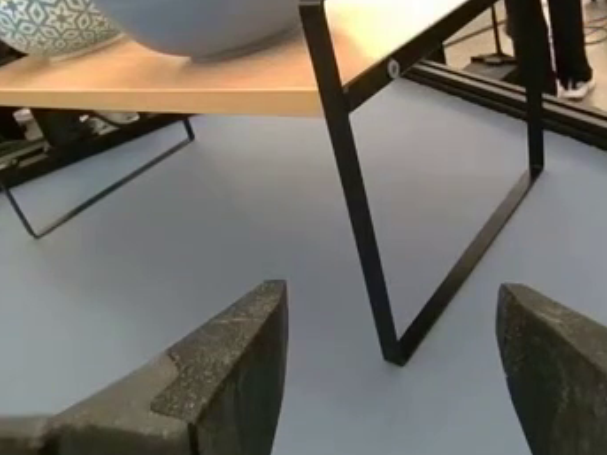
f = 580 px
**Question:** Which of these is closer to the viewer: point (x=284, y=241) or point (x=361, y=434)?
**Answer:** point (x=361, y=434)

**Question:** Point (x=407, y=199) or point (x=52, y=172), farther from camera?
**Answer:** point (x=52, y=172)

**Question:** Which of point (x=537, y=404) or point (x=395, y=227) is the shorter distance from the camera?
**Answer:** point (x=537, y=404)

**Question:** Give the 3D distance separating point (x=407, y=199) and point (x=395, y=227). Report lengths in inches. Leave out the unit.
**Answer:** 1.5

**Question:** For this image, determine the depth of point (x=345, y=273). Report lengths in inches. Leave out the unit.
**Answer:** 14.8

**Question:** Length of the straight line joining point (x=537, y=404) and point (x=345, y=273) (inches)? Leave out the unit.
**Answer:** 11.4

